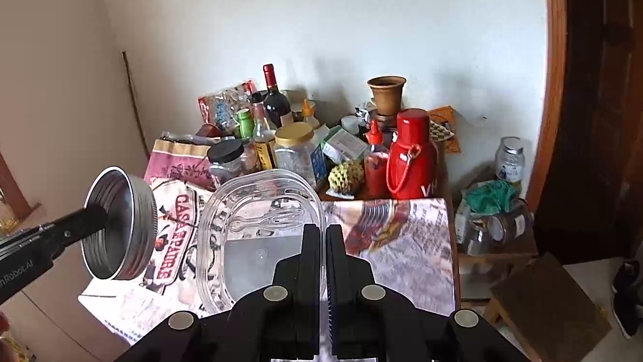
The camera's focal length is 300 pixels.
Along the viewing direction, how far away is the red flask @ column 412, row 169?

54 centimetres.

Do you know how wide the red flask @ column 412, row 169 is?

9 centimetres.

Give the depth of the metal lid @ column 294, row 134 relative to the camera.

66 centimetres.

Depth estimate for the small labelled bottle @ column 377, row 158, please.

63 centimetres.

